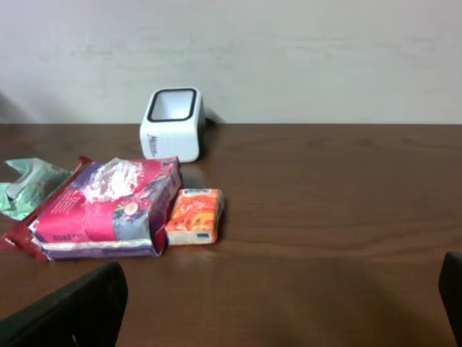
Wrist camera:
In the photo, the orange bar wrapper at x=192, y=226 is found to the left of the gripper.
Measured along the approach axis, the fingertips are short of the orange bar wrapper at x=192, y=226 by 19.8 cm.
The lateral shift required before the jaws line up with the teal packet at x=14, y=198 is 30.5 cm left.
The forward distance from the fingertips along the gripper's pointing direction to the teal packet at x=14, y=198 is 24.0 cm.
